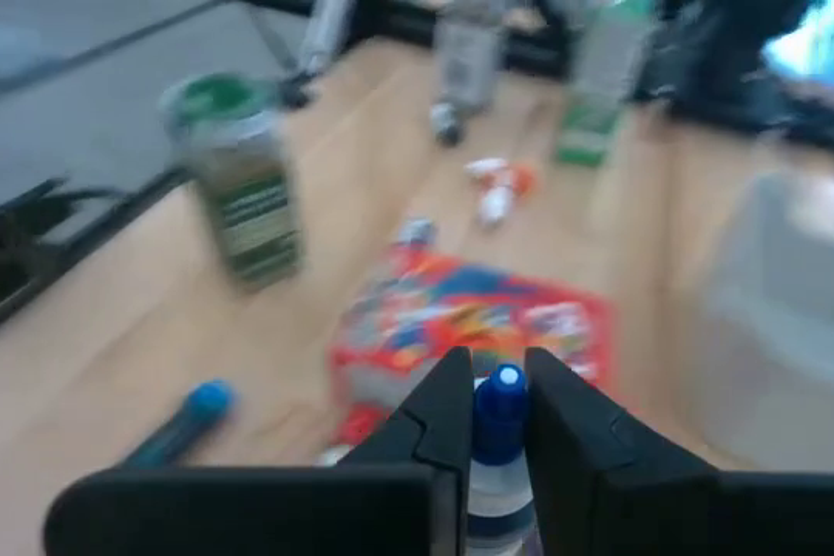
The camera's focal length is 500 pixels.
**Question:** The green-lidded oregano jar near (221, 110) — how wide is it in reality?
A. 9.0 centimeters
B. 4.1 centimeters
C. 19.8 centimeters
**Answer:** B. 4.1 centimeters

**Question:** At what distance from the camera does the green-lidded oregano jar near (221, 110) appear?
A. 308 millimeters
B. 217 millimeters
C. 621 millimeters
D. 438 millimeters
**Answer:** B. 217 millimeters

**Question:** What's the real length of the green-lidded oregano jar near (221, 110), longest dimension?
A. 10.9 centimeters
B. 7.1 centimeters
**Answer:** A. 10.9 centimeters

